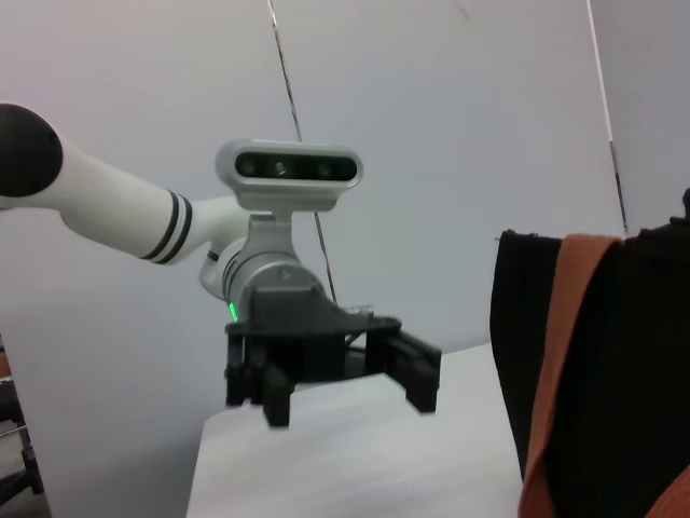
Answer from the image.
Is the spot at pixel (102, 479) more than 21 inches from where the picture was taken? Yes
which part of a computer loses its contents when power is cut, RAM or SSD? RAM
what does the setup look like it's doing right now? A robot arm is holding its gripper above a white table near a dark fabric item, but it's not clear what the task is.
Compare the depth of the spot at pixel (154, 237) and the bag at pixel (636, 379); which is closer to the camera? bag at pixel (636, 379)
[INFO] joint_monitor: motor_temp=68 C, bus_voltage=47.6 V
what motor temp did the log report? The log reported a motor temp of 68 C.
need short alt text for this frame A white robot arm with a camera and black gripper hovers over a white table beside black fabric with a brown band.
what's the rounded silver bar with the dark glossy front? It's a camera module mounted on the robot arm.
